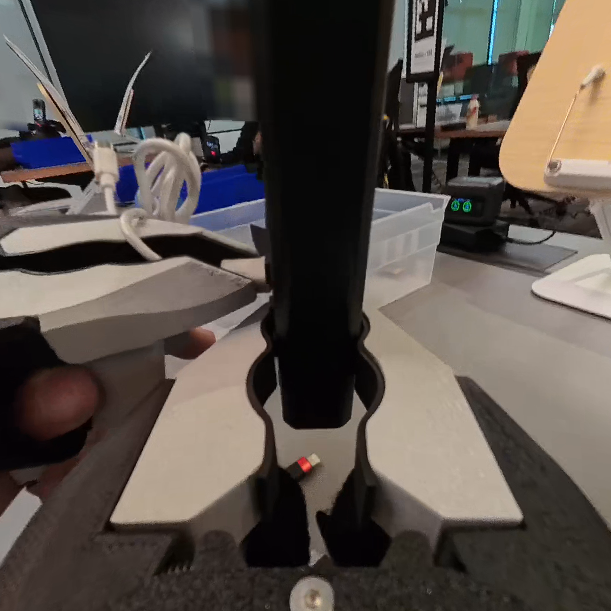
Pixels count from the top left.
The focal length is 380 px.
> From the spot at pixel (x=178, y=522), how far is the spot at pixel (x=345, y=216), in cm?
6.7 cm
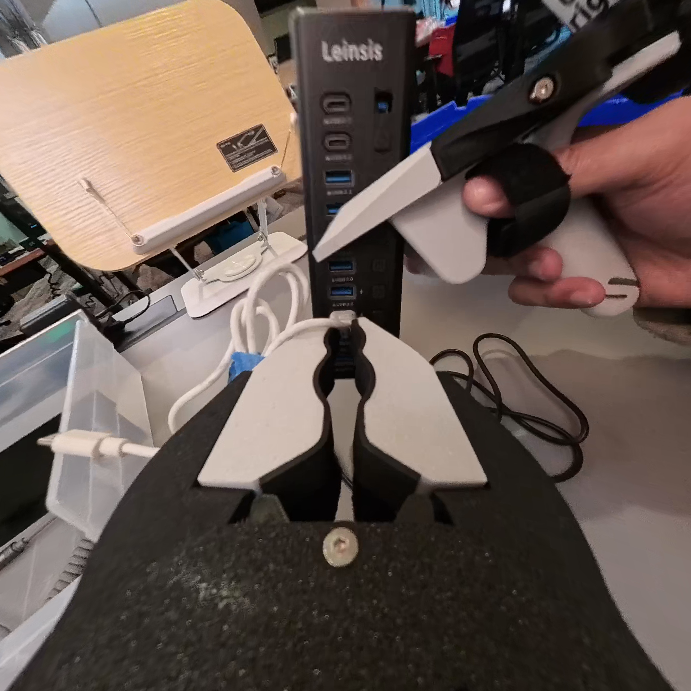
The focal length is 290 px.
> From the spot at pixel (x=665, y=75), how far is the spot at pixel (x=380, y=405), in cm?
18.6 cm
